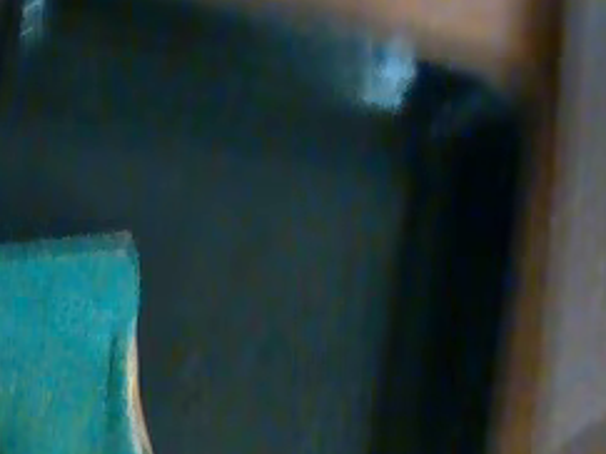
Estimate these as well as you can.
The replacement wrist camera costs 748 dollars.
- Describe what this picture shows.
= A close view of a dark tray-like surface with a rounded corner and shiny highlights, a blue-green object at the lower left, and a brown surface beyond the tray's edge.
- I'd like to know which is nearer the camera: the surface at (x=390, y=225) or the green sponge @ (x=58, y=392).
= green sponge @ (x=58, y=392)
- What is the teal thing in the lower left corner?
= It is a flat-sided, sponge-like piece with a rough teal face and a pale tan edge.
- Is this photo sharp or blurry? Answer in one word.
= Blurry
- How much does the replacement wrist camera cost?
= 748 dollars
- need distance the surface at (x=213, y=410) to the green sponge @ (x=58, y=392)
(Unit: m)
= 0.063
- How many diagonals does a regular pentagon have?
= Five diagonals
